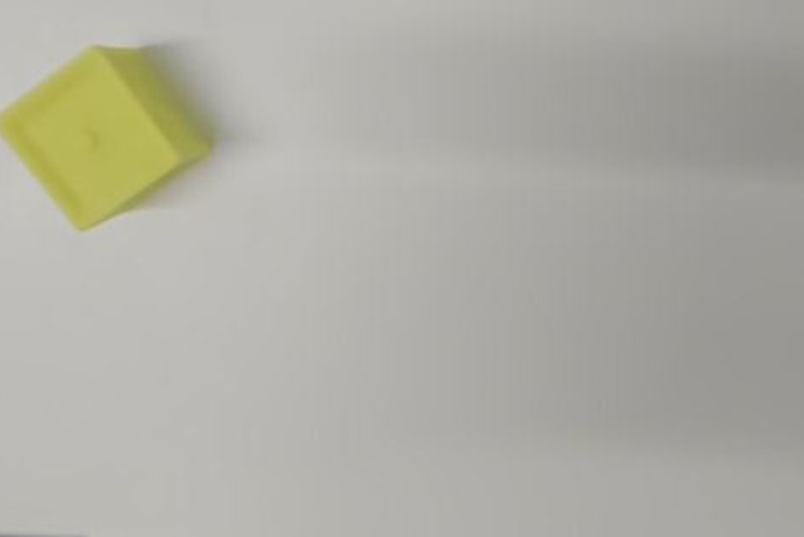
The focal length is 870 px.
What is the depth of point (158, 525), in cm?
45.5
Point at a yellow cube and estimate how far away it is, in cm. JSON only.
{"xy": [96, 134], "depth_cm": 35.3}
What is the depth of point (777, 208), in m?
0.409
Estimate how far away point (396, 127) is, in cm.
40.1
